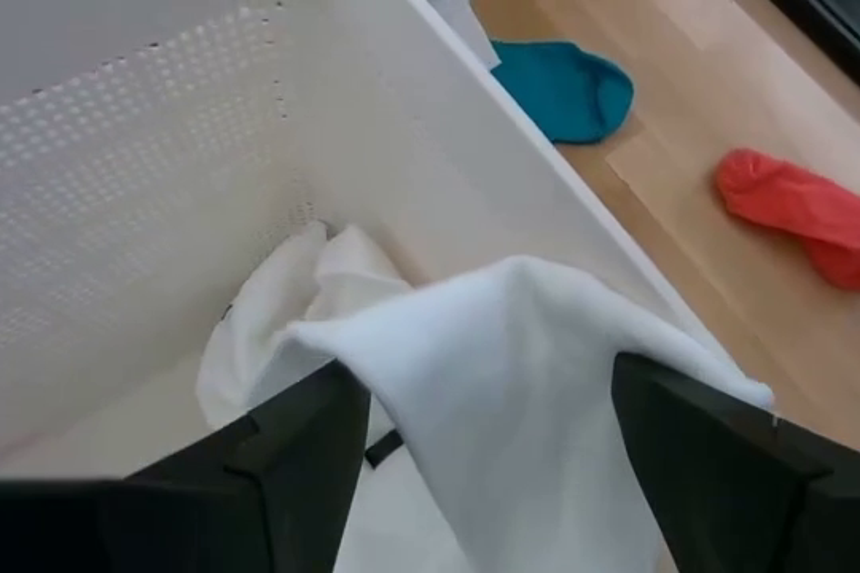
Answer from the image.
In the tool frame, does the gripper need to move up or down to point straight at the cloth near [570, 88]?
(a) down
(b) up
b
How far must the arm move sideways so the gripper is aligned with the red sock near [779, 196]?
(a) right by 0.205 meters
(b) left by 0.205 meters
a
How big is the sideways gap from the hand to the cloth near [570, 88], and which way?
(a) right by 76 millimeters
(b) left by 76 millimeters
a
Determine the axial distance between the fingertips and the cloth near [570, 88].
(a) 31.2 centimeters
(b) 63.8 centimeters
a
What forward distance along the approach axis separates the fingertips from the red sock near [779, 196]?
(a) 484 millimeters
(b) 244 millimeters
b
